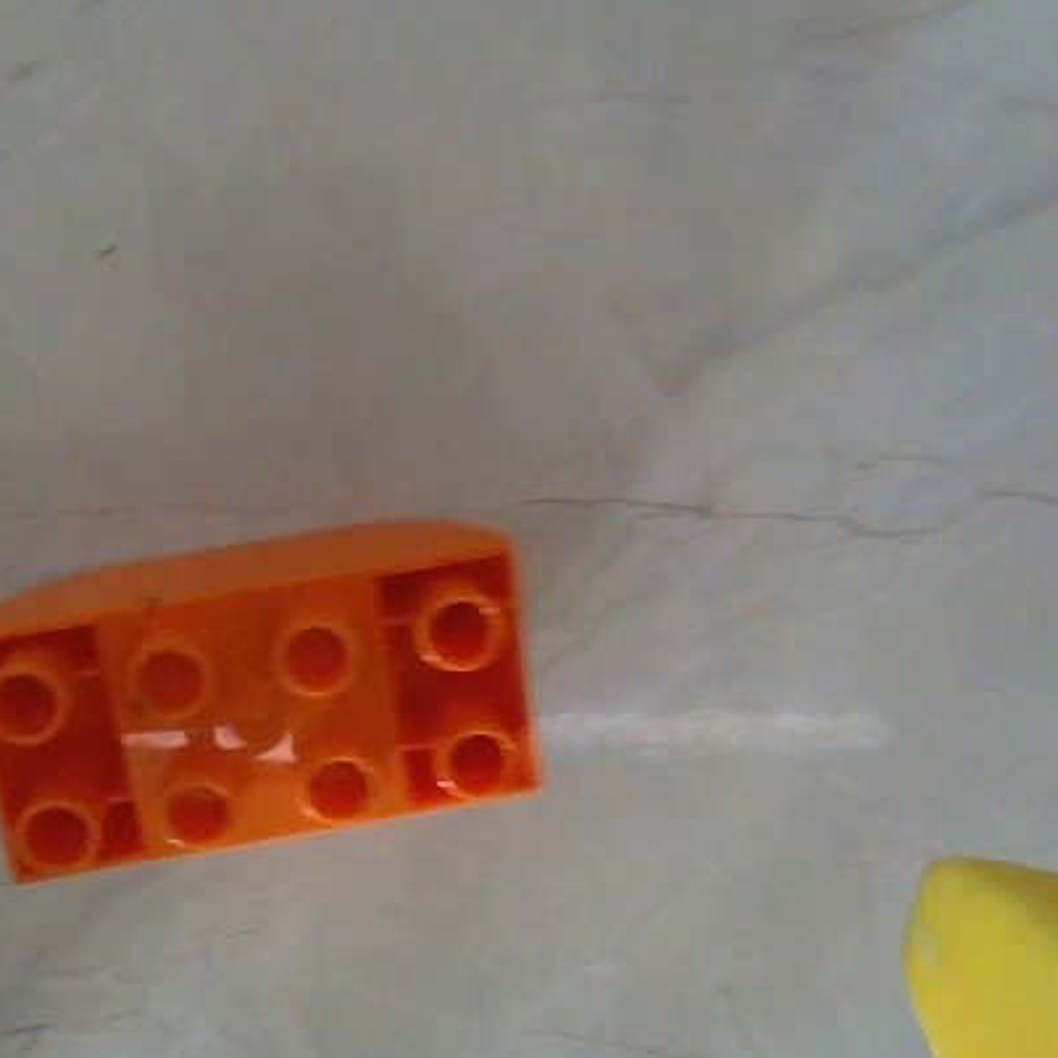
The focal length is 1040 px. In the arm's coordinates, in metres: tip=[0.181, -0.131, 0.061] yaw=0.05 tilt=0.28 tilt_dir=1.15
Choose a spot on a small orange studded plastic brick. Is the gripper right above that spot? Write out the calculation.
Small orange studded plastic brick: pixel (251, 735)
Going straight down, the gripper lands at: (358, 791)
Offset right in the image ≈ -0.012 m
Offset up in the image ≈ 0.006 m
Image right, in the arm's axes = (cos(yaw), sin(yaw)) = (cos(0.05), sin(0.05)) = (0.999, 0.050)
Image up, in the arm's axes = (-sin(yaw), cos(yaw)) = (-0.050, 0.999)
Move = offset right · image right + offset up · image up = -0.012 · (0.999, 0.050) + 0.006 · (-0.050, 0.999) = (-0.012, 0.005) m
New position = tip + move = (0.181, -0.131) + (-0.012, 0.005) = (0.169, -0.126) m
Length of the move = √((-0.012)² + 0.005²) = 0.013 m
Lined up (within 0.02 m)? 0.013 < 0.02, so yes
